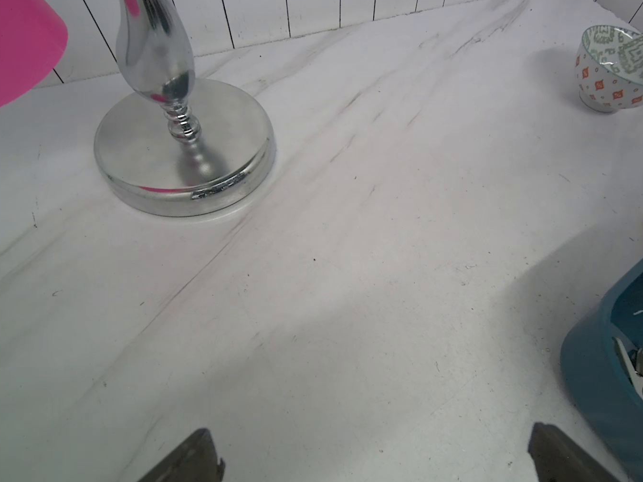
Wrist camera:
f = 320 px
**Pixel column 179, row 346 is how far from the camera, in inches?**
Roughly 9.0 in.

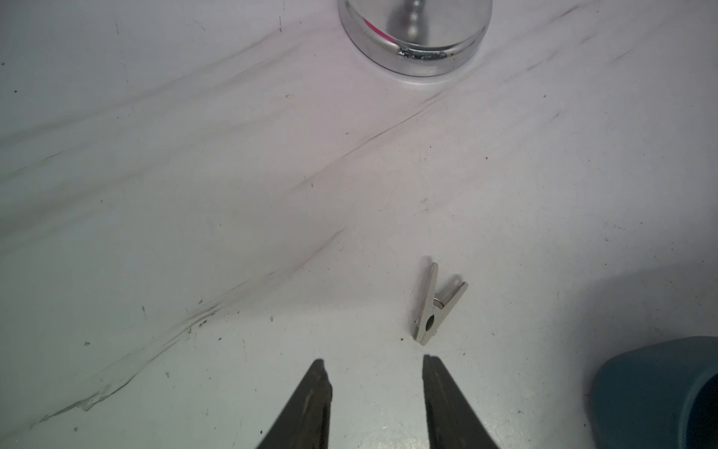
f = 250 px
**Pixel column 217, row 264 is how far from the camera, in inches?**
Roughly 7.2 in.

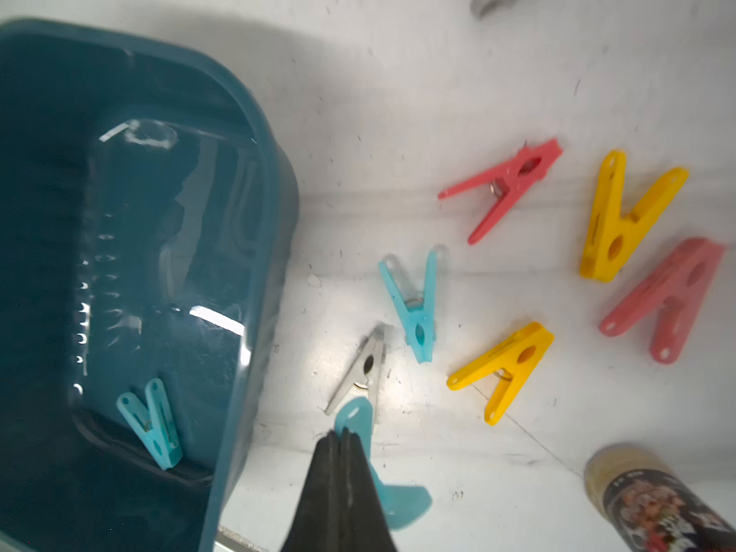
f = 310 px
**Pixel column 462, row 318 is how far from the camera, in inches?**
Roughly 7.0 in.

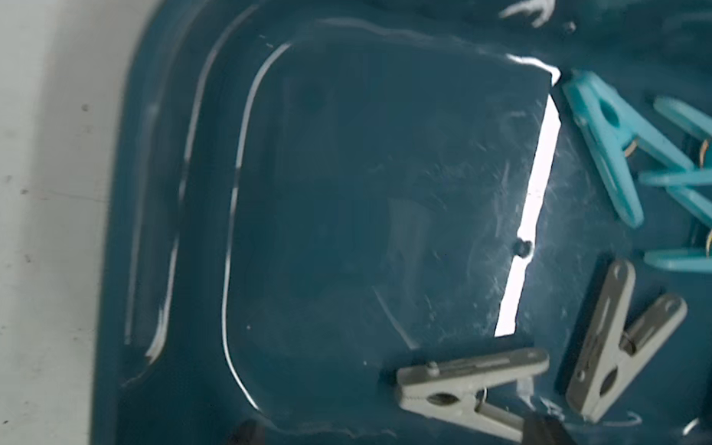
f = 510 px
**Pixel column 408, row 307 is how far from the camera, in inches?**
Roughly 7.4 in.

